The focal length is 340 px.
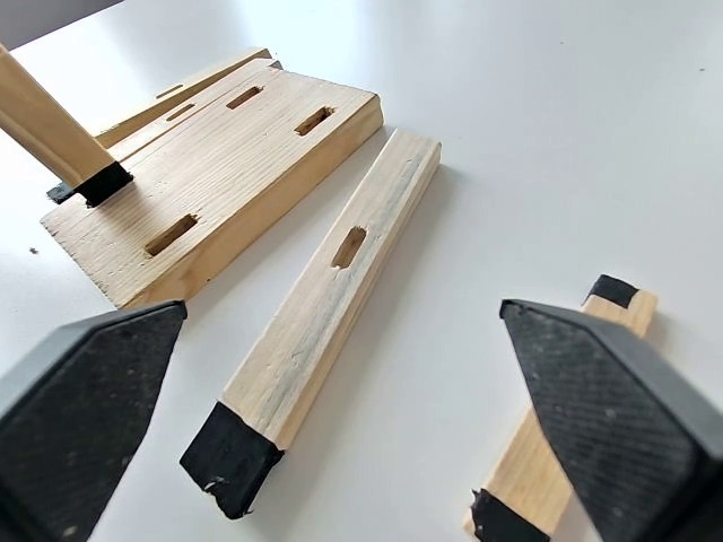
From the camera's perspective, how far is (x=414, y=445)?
0.141m

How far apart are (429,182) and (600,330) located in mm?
176

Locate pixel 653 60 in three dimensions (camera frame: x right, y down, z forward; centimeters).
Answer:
(23.2, -17.8, 26.1)

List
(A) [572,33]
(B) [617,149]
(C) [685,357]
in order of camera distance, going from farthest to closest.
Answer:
(A) [572,33]
(B) [617,149]
(C) [685,357]

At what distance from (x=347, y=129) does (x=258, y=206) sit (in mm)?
88

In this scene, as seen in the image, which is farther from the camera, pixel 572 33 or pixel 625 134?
pixel 572 33

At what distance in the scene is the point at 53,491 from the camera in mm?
53

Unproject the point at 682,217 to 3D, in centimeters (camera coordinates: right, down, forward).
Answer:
(17.3, -3.8, 18.0)

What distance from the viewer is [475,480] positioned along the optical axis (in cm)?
13.2

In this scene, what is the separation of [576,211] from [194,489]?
0.237m

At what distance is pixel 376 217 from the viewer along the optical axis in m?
0.190

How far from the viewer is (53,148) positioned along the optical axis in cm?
19.7

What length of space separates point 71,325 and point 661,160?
0.949ft

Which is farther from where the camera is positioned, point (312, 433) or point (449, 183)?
point (449, 183)

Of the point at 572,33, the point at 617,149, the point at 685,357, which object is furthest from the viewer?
the point at 572,33

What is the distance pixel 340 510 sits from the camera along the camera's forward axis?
13.3cm

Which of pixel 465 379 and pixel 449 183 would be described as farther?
pixel 449 183

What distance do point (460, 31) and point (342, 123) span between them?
0.696 ft

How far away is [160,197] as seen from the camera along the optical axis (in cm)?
22.2

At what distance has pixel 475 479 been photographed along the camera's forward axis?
132mm

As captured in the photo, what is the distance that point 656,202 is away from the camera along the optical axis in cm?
18.8

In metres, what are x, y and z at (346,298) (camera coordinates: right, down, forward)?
(-0.004, 0.004, 0.165)

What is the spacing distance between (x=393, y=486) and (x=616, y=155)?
232 mm
